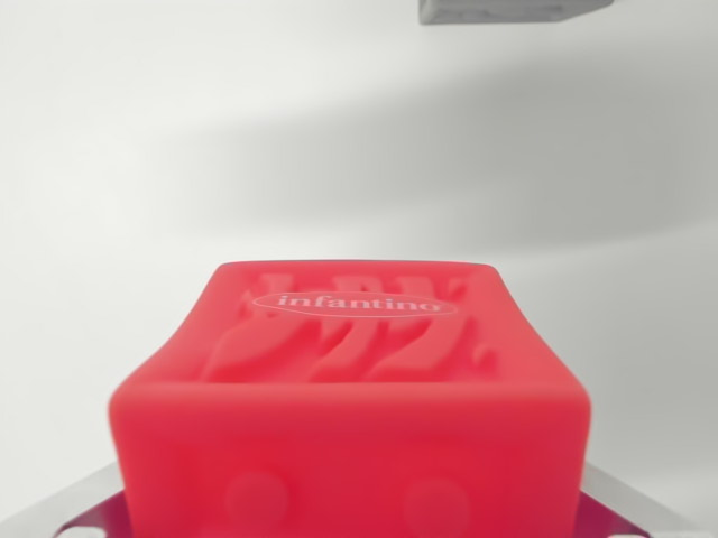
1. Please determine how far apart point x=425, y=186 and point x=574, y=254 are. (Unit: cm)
Straight line: 7.1 centimeters.
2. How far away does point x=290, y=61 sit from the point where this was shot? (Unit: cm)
That's 22.3 centimeters.
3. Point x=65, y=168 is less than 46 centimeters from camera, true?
yes
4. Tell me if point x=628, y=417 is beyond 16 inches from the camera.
no
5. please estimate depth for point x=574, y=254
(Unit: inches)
Point x=574, y=254 sits about 9.6 inches away.
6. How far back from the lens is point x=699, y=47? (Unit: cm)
Close to 22.0 centimeters.
